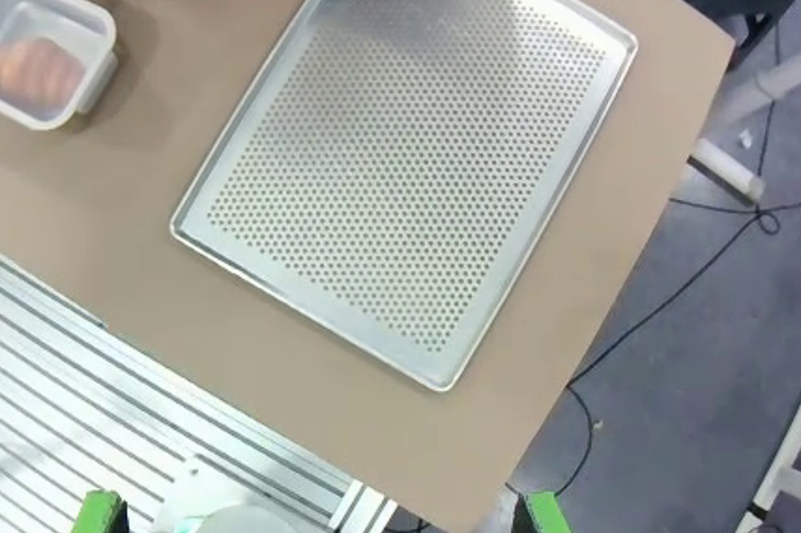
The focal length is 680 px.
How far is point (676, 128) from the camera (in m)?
0.602
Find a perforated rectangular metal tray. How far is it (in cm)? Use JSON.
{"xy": [405, 139], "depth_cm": 62.5}
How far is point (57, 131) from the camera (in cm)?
65.7
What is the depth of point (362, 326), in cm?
63.0
